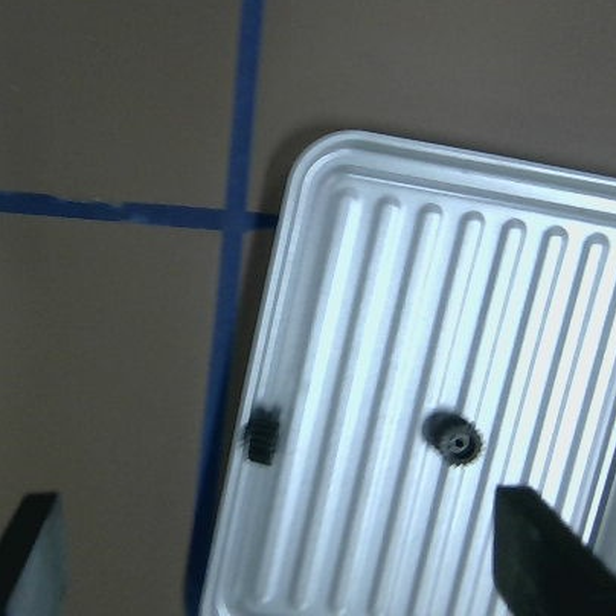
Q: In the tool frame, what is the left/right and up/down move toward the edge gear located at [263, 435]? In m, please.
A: Right by 0.01m; down by 0.04m
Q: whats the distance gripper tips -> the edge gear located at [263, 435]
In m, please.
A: 0.16m
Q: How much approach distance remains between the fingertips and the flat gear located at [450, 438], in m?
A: 0.17m
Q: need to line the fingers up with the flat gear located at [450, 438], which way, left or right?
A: Right
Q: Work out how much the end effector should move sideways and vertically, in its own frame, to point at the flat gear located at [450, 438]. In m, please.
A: Right by 0.09m; down by 0.05m
